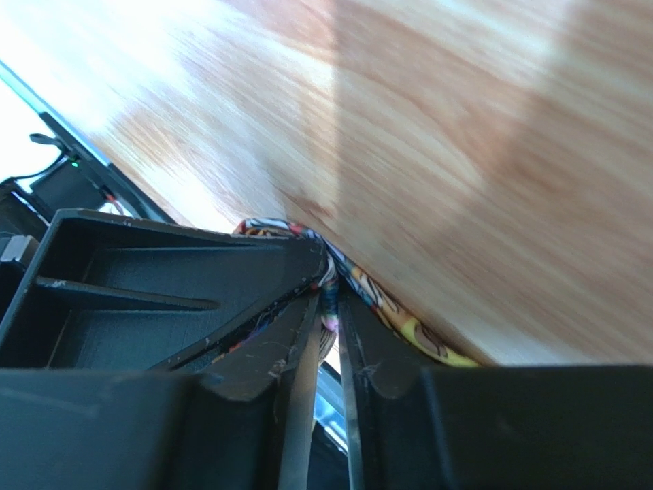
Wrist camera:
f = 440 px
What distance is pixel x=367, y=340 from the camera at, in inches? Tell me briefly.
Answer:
Looking through the camera, pixel x=367, y=340 is about 3.7 in away.
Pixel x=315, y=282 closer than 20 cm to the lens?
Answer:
yes
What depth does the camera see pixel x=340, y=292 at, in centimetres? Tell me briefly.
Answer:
From the viewpoint of this photo, pixel x=340, y=292 is 13.7 cm away.
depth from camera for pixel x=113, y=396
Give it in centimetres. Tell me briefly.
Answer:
From the lens, pixel x=113, y=396 is about 3.4 cm away.
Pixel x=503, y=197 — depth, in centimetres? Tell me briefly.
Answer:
The depth of pixel x=503, y=197 is 6.8 cm.
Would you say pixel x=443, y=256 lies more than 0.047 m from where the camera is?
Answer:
yes
